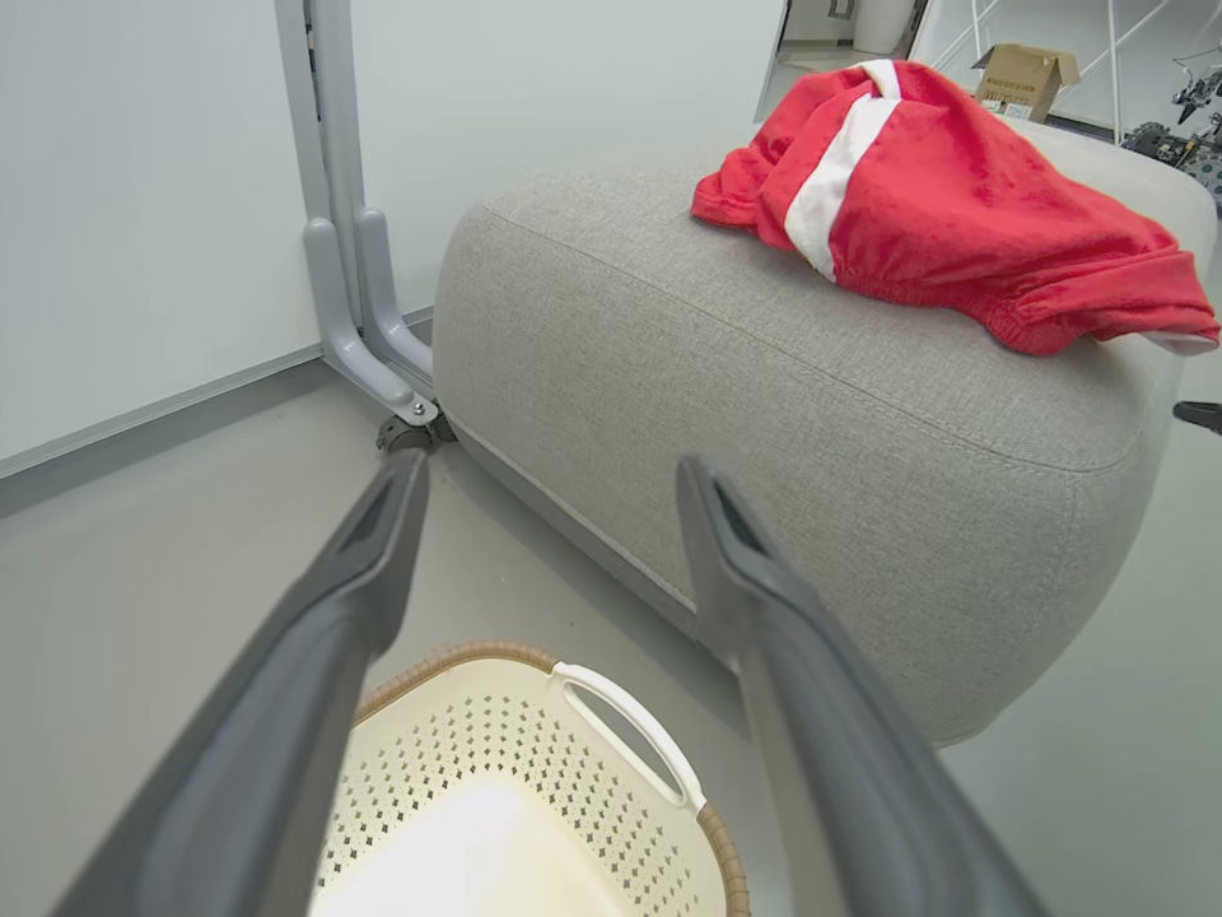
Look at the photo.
So which is further, the cardboard box @ (1022, 79) or the basket @ (481, 753)? The cardboard box.
What's the actual width across the clothing @ (941, 204)? Use cm. Round it. About 12cm.
real length of the clothing @ (941, 204)? Use cm. Round it. About 30cm.
Can you tell how far the clothing @ (941, 204) is from the camera? Use cm. Round it. About 36cm.
